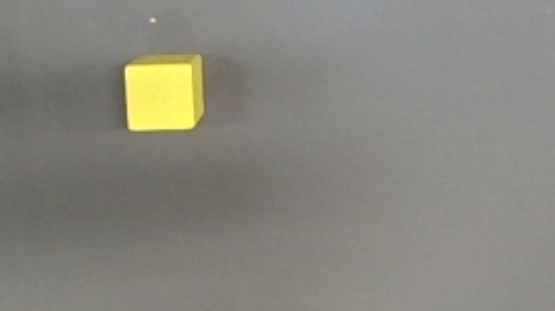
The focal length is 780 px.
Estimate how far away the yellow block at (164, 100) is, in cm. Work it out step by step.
True size ≈ 5.7 cm
Endpoints: (162, 54), (166, 131)
Size in pixels = √((166 − 162)² + (131 − 54)²) = 77 px
Distance = focal length × true size ÷ size in pixels = 780 × 5.7 ÷ 77 = 57.7 cm
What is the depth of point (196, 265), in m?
0.64
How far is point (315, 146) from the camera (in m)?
0.63
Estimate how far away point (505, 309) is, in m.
0.65
